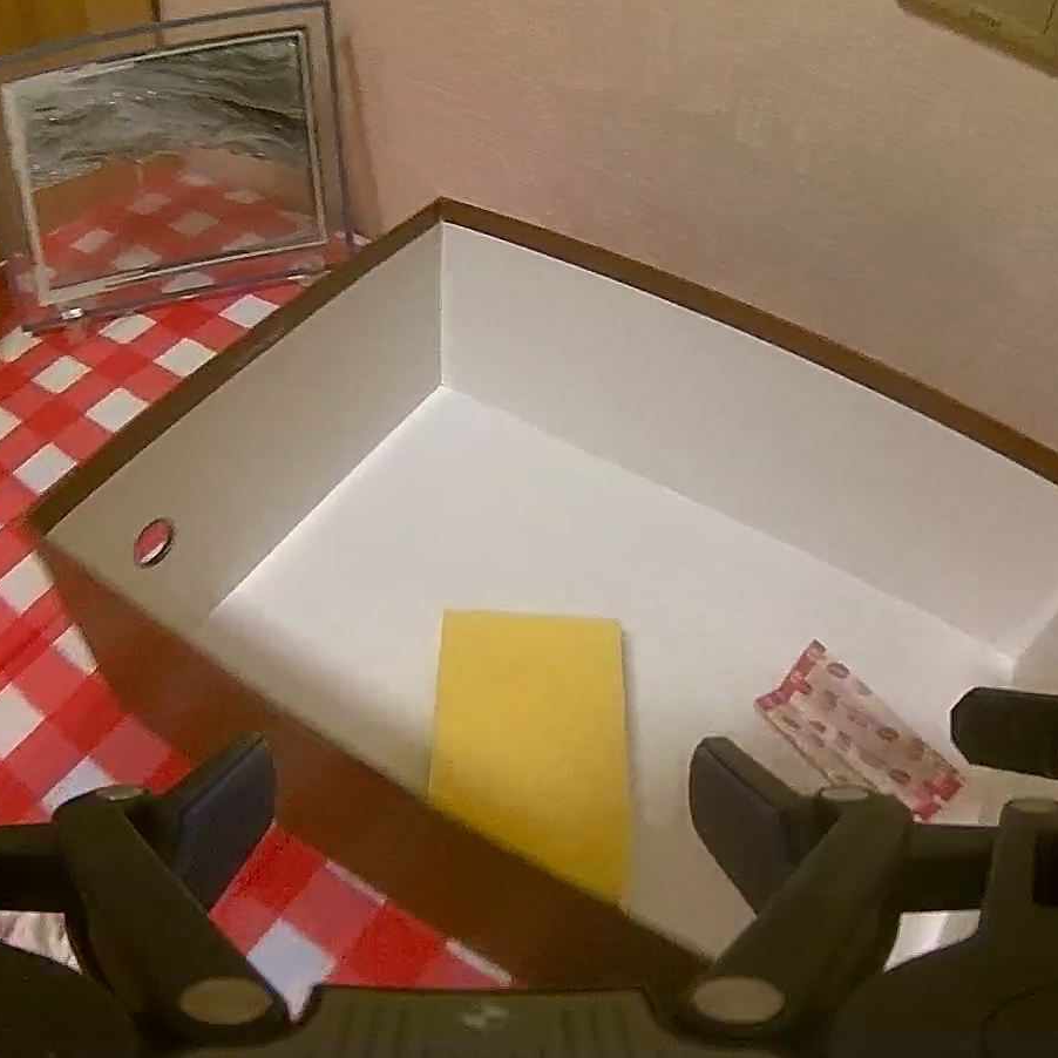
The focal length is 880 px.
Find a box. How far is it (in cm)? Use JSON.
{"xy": [493, 414], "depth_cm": 45.8}
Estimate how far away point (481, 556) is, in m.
0.40
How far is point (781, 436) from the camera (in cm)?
36.7
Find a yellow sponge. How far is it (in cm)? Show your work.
Location: (531, 690)
Endpoints: (432, 748), (626, 760)
Span in pixels = √((626 - 432)² + (760 - 748)²) = 194 px
Actual span ≈ 6.9 cm
Depth = focal length · actual span / span in pixels = 880 · 6.9 / 194 = 31.3 cm
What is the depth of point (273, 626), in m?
0.37
